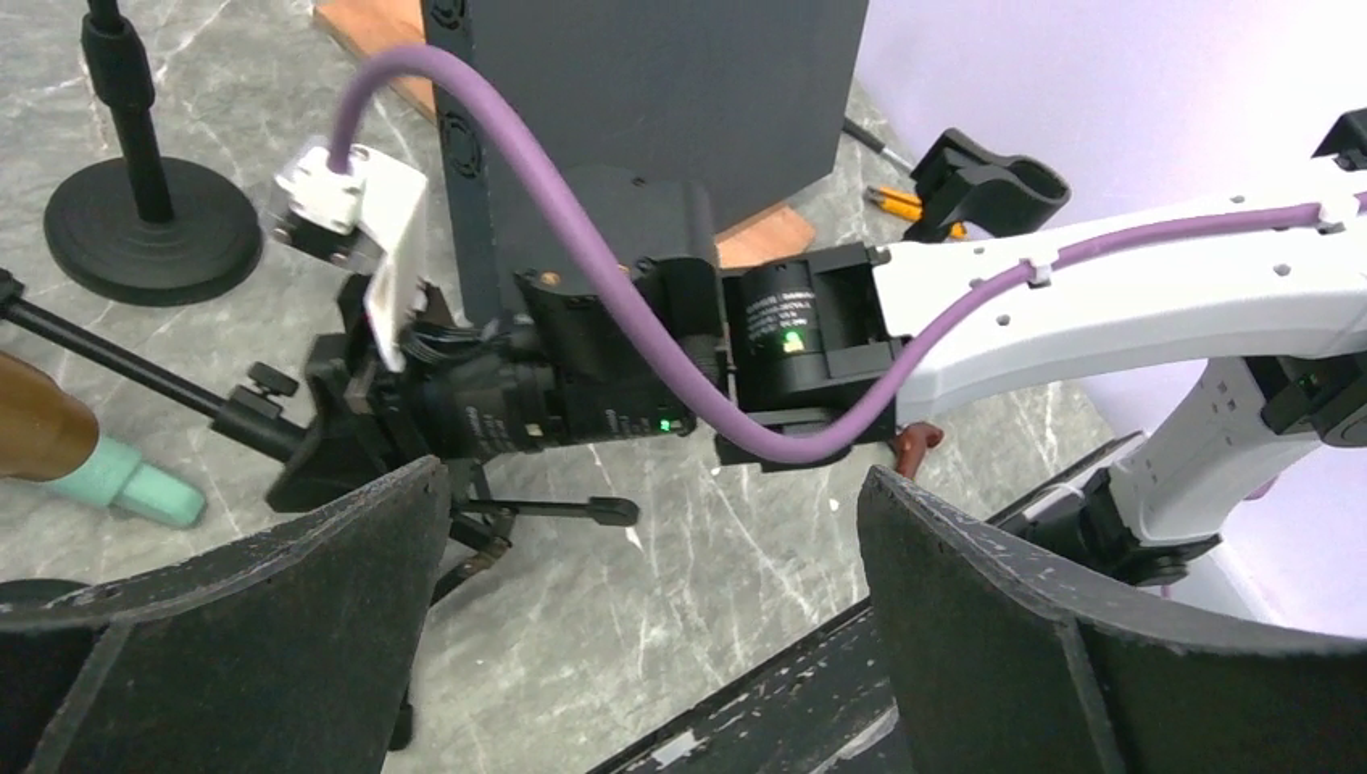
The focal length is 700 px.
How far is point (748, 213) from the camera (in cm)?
64.7
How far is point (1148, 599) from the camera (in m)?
0.078
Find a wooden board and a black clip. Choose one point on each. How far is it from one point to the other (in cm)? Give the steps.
Wooden board: pixel (785, 234), depth ~ 68.3 cm
Black clip: pixel (998, 192), depth ~ 44.4 cm
Offset across the image ~ 10.4 cm
Depth offset = 68.3 - 44.4 = 23.9 cm
Total distance = sqrt(offset across the image**2 + depth offset**2) = sqrt(10.4**2 + 23.9**2) = 26.1 cm
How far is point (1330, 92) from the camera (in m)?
0.604
